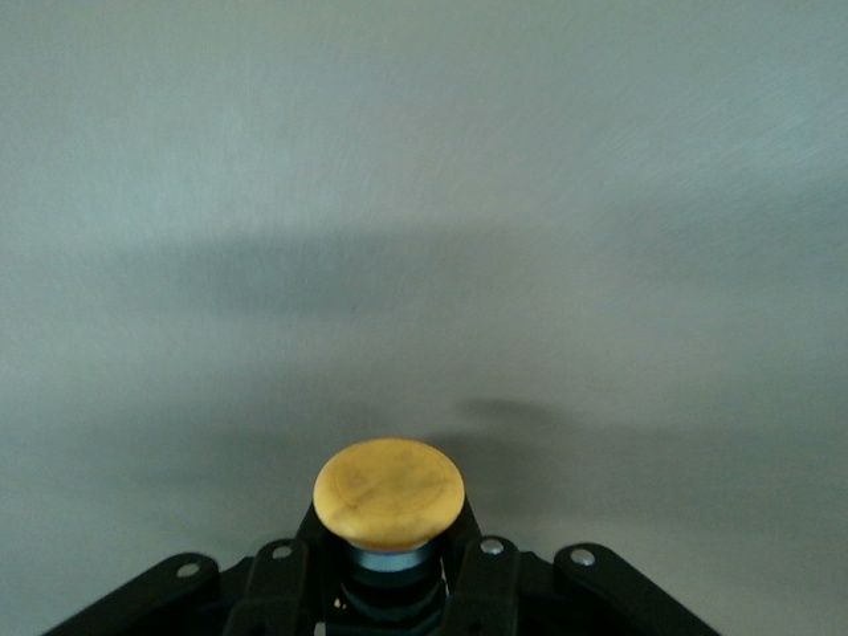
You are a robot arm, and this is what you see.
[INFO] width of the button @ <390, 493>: 3.9 cm
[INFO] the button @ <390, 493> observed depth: 13.3 cm
